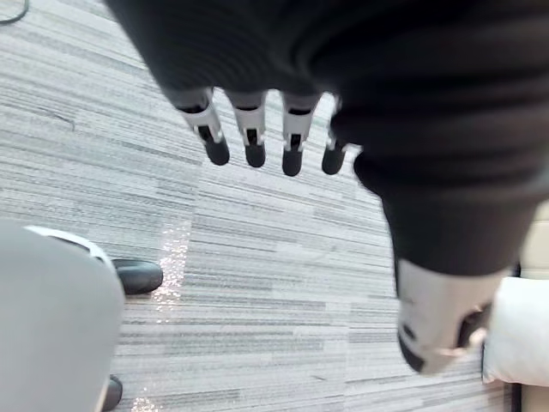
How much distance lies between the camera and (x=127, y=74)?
59.1cm

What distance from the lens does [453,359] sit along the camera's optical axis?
0.497 feet

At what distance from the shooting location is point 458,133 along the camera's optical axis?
0.089m

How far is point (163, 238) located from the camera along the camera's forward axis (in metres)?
0.574

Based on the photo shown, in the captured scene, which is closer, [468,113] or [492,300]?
[468,113]

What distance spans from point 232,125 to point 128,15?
1.926 ft

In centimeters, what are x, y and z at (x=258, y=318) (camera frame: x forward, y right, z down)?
(63.9, -5.7, 26.0)

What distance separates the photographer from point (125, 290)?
1.682 feet

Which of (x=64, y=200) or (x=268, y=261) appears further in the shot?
(x=268, y=261)

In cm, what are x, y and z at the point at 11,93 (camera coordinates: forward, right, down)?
(49.9, -53.2, -23.6)

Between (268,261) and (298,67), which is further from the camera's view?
(268,261)

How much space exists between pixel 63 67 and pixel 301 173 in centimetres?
59.0

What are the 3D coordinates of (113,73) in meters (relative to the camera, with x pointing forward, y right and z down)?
(0.580, -0.377, -0.315)

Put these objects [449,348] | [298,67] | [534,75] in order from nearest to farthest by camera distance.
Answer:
[534,75], [298,67], [449,348]

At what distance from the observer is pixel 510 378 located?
94.1cm

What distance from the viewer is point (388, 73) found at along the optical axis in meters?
0.090

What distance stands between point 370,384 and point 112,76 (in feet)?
3.406

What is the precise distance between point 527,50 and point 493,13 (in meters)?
0.015

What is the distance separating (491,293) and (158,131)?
0.654 metres

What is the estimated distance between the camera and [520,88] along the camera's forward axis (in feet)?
0.263

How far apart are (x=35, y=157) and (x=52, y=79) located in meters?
0.171

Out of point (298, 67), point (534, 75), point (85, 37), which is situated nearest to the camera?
point (534, 75)

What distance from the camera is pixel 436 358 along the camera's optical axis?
0.153m
